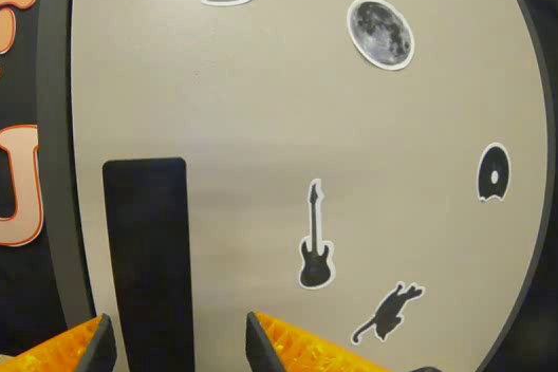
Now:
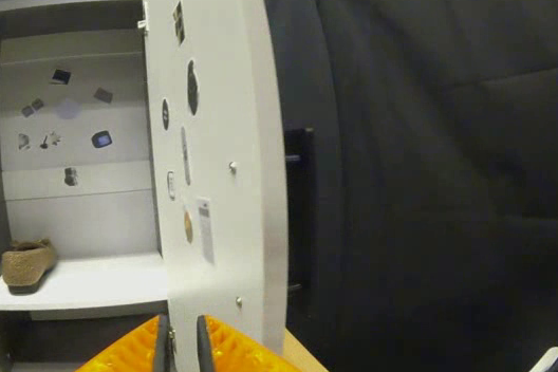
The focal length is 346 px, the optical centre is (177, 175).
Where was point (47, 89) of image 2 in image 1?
hidden
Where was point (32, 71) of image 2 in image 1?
hidden
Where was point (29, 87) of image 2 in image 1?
hidden
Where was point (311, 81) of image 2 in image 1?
hidden
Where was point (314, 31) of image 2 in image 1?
hidden
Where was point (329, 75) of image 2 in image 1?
hidden
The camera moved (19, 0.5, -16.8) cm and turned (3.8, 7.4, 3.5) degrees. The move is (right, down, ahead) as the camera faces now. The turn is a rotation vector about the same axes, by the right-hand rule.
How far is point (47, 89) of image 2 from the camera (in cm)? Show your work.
Match in image 1: hidden, so can't triangulate
Depth by eye: about 74.2 cm
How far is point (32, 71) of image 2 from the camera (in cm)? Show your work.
Match in image 1: hidden, so can't triangulate
Depth by eye: about 73.2 cm
